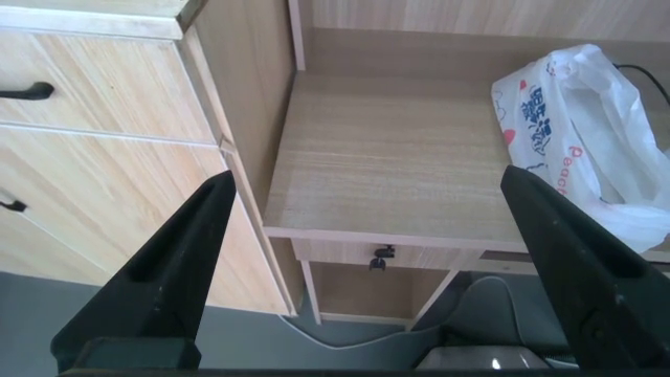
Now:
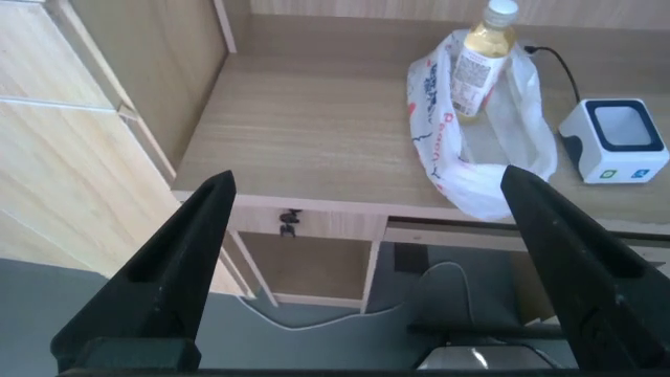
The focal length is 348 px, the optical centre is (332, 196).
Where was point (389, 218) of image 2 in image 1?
[486, 252]
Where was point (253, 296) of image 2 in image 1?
[295, 314]
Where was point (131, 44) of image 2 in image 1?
[234, 74]
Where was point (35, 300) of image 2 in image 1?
[68, 318]
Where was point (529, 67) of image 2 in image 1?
[629, 89]
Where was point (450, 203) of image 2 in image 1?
hidden
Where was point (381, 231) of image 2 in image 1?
[471, 263]
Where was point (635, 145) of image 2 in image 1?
out of view
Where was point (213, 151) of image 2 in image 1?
[301, 182]
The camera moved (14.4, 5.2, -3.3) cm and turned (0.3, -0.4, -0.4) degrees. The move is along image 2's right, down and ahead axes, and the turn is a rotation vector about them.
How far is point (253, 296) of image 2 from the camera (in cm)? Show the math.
Match in image 1: (295, 314)
Lens distortion: small
Corrected for the turn = (295, 314) rotated by (-0.3, 0.4, 0.4) degrees = (297, 316)
Parallax in x = 297 − 253 = 44 px
Pixels from centre = 297 − 332 = -35 px
Depth = (focal length × move right − pixels from centre × move ahead) ÷ parallax = (348 × 14.4 − (-35) × (-3.3)) ÷ 44 = (5011.2 − 115.5) ÷ 44 = 4895.7 ÷ 44 = 111.3 cm
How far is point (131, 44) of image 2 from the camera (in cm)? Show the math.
Match in image 1: (234, 74)
Lens distortion: small
Corrected for the turn = (234, 74) rotated by (-0.3, 0.4, 0.4) degrees = (238, 76)
Parallax in x = 238 − 131 = 107 px
Pixels from centre = 238 − 332 = -94 px
Depth = (focal length × move right − pixels from centre × move ahead) ÷ parallax = (348 × 14.4 − (-94) × (-3.3)) ÷ 107 = (5011.2 − 310.2) ÷ 107 = 4701 ÷ 107 = 43.9 cm
